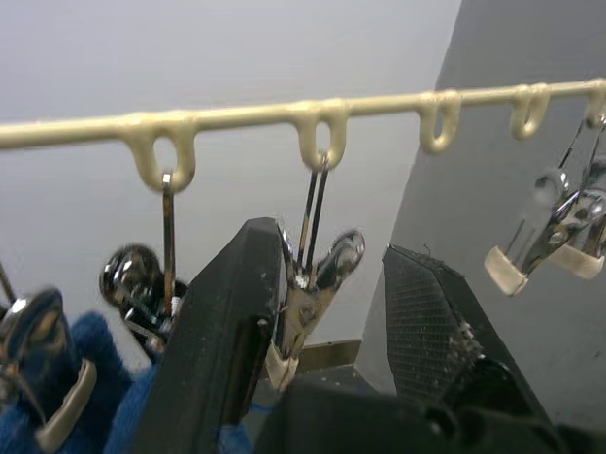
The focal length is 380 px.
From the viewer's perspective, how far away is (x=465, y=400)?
0.063m

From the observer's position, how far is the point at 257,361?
65 millimetres

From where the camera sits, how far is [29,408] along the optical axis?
10.9 centimetres

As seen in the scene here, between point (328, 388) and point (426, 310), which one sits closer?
point (328, 388)

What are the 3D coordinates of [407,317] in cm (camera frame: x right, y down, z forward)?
(2.3, 2.0, 8.4)

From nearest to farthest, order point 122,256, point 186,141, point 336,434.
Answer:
point 336,434
point 186,141
point 122,256

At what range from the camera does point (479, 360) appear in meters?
0.063

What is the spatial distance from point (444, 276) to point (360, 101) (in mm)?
73

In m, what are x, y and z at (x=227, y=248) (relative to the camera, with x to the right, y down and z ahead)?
(-0.016, 0.005, 0.084)

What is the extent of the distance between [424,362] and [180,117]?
7.9 centimetres

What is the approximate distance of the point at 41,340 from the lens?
0.111m

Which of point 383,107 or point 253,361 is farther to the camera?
point 383,107

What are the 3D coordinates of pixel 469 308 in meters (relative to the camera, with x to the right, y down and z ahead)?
(0.032, 0.016, 0.072)

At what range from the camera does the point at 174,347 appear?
6.0 cm

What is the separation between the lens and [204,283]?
0.237 ft

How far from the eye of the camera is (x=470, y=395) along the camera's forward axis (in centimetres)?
6.3

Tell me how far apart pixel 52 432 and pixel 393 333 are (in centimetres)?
10.4

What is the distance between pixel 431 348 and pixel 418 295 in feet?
0.043

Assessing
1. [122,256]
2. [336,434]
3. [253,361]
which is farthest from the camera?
[122,256]

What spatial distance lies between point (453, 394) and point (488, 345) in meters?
0.010

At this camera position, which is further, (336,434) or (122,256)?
(122,256)

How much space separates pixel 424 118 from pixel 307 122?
47 mm

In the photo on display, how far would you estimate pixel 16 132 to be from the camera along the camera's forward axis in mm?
108
